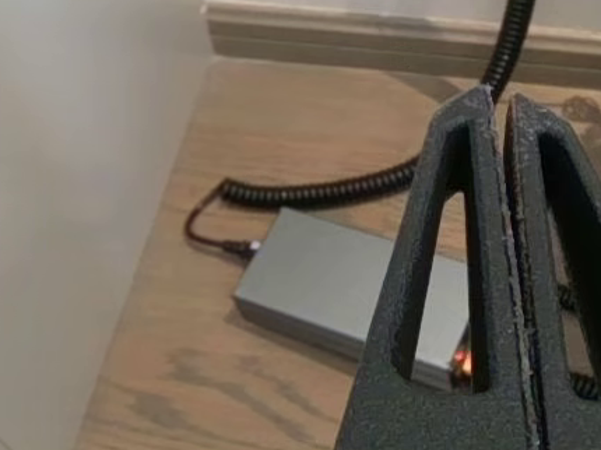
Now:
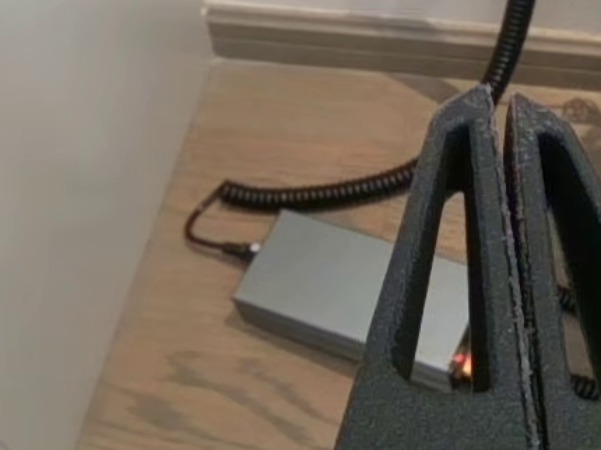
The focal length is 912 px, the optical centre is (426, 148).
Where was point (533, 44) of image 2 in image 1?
[533, 42]
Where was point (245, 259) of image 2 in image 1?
[245, 257]
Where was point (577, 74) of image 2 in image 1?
[577, 73]
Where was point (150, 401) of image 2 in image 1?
[150, 399]
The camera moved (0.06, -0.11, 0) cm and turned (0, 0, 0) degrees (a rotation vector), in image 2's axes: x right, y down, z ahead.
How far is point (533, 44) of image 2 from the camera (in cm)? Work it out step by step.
In image 1: (533, 42)
Lens distortion: small
Without the rotation = (533, 42) rotated by (0, 0, 0) degrees = (533, 42)
Parallax in y = 42 - 44 = -2 px, too small to triangulate
Depth by eye ≈ 99.6 cm
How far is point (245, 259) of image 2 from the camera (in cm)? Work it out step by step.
In image 1: (245, 257)
Lens distortion: small
Without the rotation = (245, 257) rotated by (0, 0, 0) degrees = (245, 257)
Parallax in y = 257 - 259 = -2 px, too small to triangulate
Depth by eye ≈ 90.5 cm
